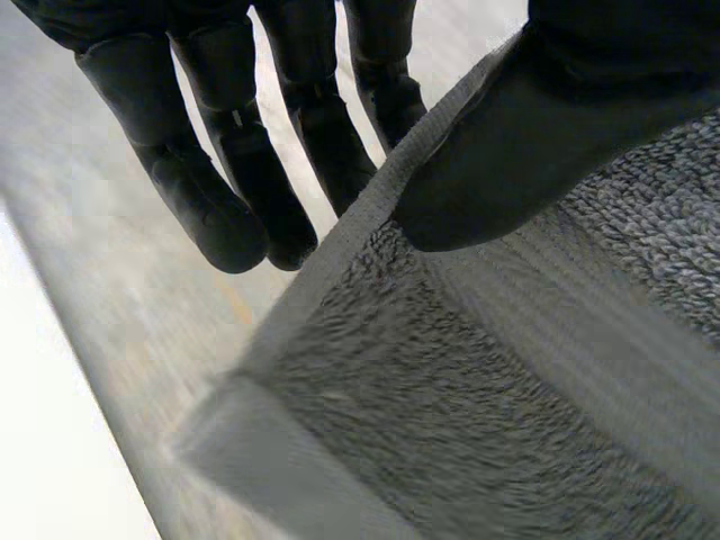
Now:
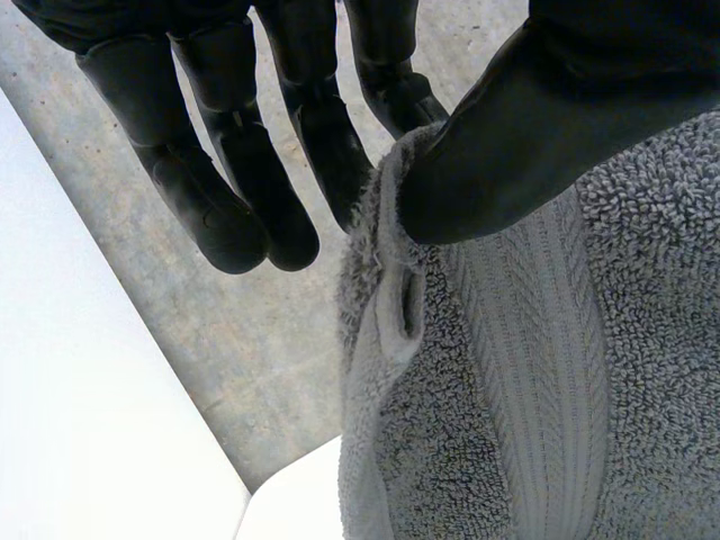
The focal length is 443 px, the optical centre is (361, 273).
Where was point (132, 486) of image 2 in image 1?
out of view
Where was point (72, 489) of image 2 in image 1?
out of view
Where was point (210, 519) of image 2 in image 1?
out of view
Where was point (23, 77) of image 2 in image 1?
[107, 354]
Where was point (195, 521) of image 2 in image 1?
out of view
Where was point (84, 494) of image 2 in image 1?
out of view
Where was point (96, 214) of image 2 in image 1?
[167, 504]
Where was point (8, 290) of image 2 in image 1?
out of view
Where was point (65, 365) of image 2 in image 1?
out of view
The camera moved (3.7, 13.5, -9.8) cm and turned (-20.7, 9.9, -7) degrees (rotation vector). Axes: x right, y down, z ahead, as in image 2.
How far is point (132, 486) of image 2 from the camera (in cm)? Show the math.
In image 1: out of view, so can't triangulate
Depth by eye ≈ 44.5 cm
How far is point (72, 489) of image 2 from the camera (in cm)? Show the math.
In image 1: out of view, so can't triangulate
Depth by eye ≈ 37.9 cm
